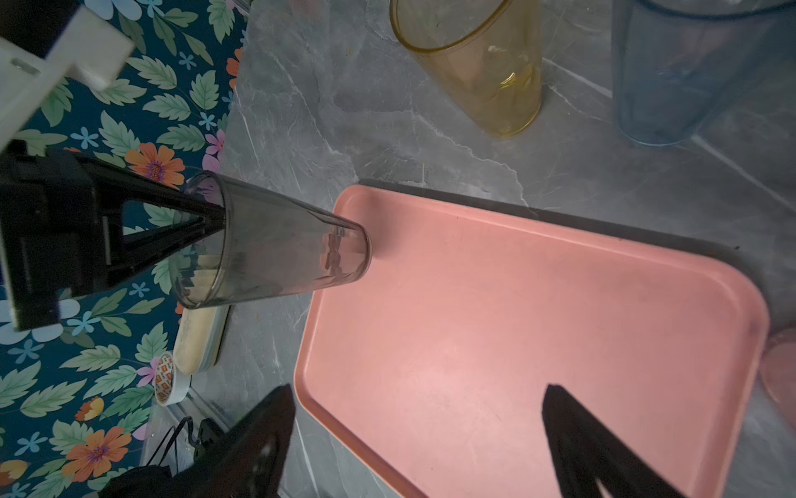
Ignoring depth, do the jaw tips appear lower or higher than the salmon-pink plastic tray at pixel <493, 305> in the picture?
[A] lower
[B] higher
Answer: A
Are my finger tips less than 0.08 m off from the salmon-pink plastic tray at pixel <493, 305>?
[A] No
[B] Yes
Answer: A
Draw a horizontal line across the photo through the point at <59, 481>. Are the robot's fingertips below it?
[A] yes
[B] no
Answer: B
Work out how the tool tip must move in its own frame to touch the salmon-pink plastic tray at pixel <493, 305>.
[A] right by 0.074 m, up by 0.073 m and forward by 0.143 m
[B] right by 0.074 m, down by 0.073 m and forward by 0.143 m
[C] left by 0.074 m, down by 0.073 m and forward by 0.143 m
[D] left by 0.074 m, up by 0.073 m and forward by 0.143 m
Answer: B
